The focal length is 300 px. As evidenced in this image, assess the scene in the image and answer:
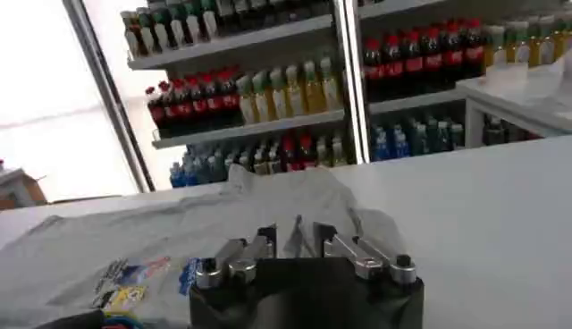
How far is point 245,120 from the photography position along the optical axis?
4.289ft

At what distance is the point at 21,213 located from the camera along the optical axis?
2.073 feet

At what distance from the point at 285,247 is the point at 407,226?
0.448 feet

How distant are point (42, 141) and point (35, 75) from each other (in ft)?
1.678

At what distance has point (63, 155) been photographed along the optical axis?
2304mm

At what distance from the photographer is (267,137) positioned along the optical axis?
1.518 meters

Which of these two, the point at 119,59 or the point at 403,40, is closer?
the point at 403,40

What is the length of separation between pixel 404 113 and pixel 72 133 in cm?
232.6

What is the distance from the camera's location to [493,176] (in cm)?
38.5

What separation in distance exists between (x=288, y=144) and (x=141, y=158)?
2.190ft

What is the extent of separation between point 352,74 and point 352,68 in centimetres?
2.3

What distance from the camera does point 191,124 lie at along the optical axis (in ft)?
4.497

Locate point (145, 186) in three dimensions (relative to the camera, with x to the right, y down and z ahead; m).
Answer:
(-1.082, 0.121, 2.214)

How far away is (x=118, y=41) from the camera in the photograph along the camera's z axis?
6.101 feet

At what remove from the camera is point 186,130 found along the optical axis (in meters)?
1.359

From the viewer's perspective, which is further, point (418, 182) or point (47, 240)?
point (47, 240)

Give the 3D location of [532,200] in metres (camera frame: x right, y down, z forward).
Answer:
(0.270, 0.034, 0.325)

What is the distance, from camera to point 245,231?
38.0cm

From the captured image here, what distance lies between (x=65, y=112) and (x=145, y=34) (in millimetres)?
1371

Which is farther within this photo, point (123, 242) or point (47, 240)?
point (47, 240)

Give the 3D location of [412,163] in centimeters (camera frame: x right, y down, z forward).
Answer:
(19.5, -1.1, 46.8)

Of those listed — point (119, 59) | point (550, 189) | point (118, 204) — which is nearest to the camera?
point (550, 189)

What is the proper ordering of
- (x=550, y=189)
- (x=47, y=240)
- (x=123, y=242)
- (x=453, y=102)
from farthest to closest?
(x=453, y=102), (x=47, y=240), (x=123, y=242), (x=550, y=189)
